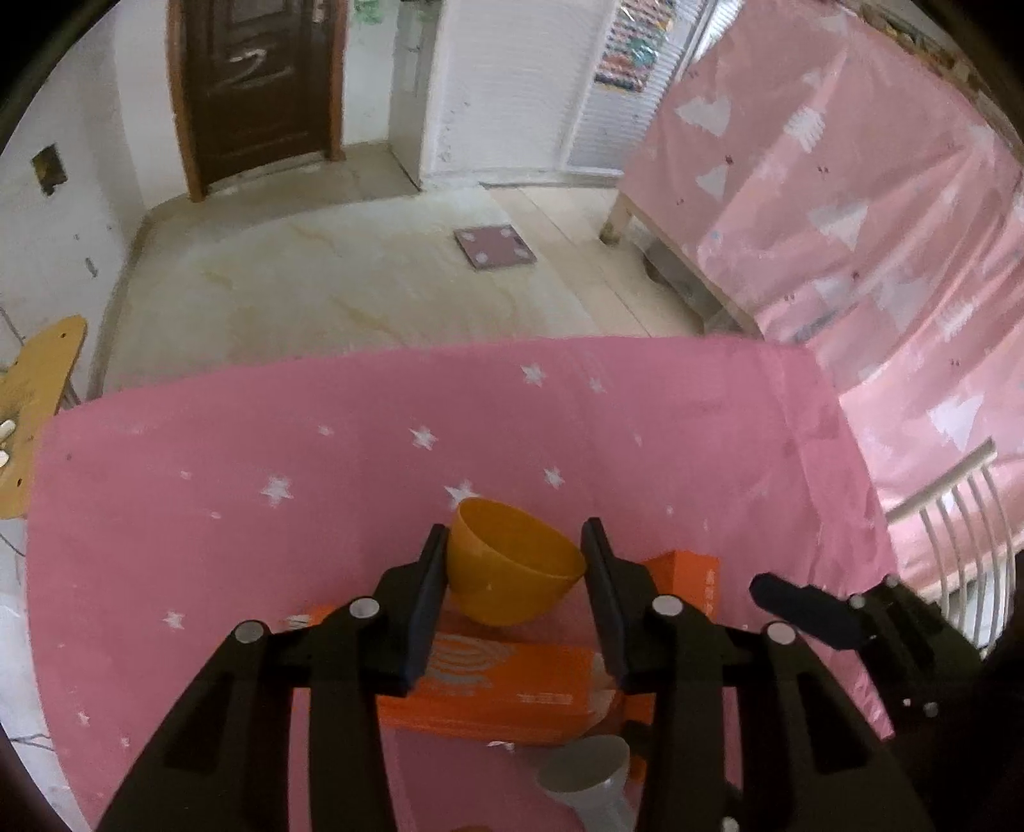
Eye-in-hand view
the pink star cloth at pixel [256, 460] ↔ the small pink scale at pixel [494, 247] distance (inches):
57.5
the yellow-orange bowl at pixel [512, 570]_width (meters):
0.035
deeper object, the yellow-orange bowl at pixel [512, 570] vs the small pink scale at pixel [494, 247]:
small pink scale
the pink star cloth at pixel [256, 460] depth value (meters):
0.136
